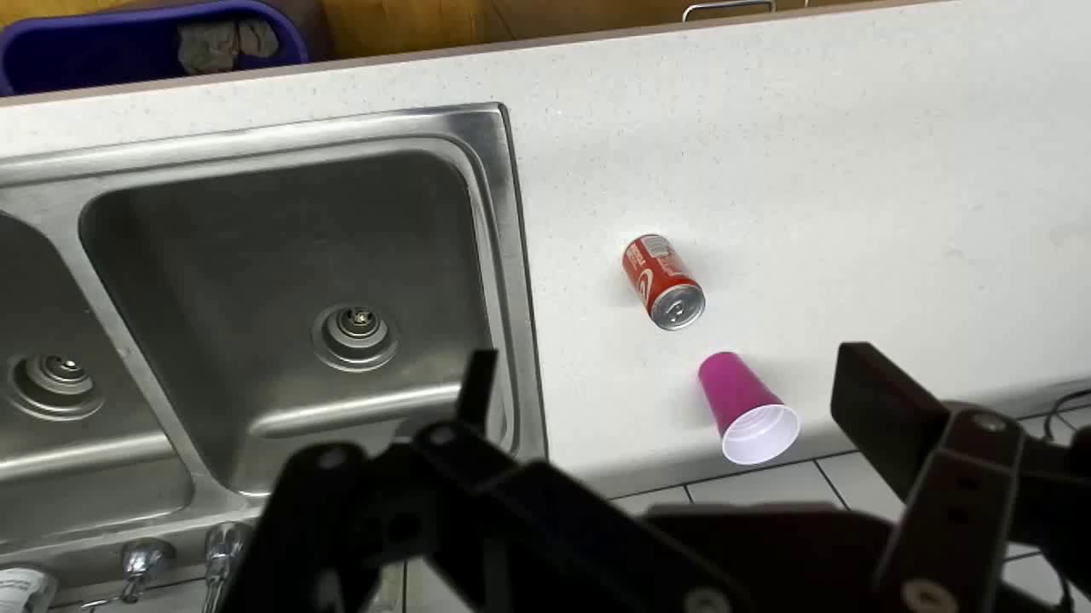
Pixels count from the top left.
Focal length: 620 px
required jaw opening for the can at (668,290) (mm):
53
